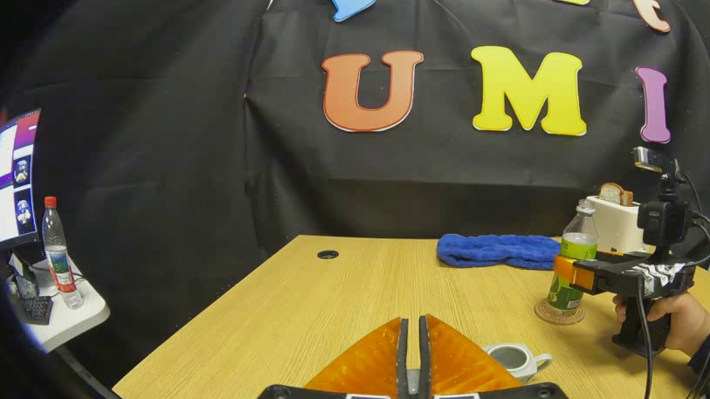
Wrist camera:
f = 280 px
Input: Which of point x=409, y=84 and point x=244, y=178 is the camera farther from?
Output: point x=244, y=178
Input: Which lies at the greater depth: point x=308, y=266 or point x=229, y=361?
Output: point x=308, y=266
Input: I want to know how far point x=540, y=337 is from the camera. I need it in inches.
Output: 11.0 inches
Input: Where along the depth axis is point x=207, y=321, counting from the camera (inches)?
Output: 14.4 inches
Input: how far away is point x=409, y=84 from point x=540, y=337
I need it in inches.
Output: 29.6 inches
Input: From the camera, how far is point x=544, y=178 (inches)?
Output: 24.5 inches
